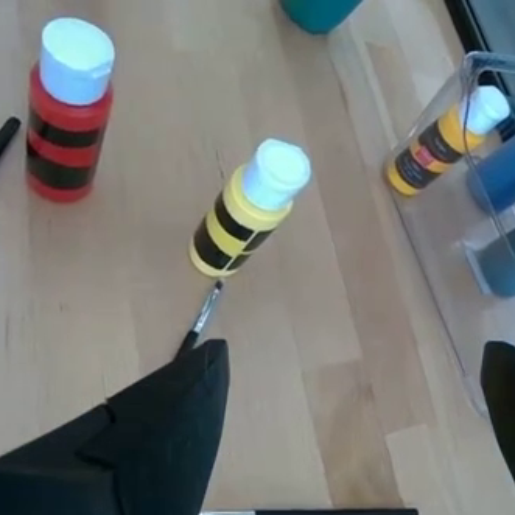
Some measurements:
Prompt: Gust hitting the red bottle at 72,70 on its centre-facing side: would it move left or right in the photo?
Response: left

Prompt: Which way should I push the red bottle at 72,70 to get it closer to the yellow bottle at 434,150: left or right, from the camera's view?
Response: right

Prompt: Which direction of camera yaw, left or right, would bring the yellow bottle at 434,150 closer to the middle of the image?
Response: right

